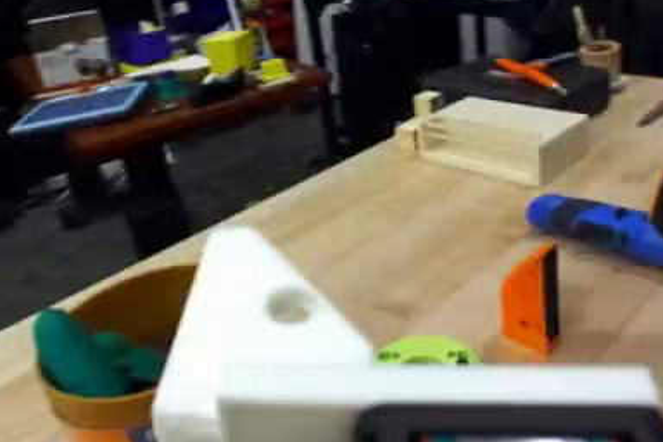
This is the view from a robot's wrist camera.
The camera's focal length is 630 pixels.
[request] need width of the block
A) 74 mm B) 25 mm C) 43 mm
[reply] C
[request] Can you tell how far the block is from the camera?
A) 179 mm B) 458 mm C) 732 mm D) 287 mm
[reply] B
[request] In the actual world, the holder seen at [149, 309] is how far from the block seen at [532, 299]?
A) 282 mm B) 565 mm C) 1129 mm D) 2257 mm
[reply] A
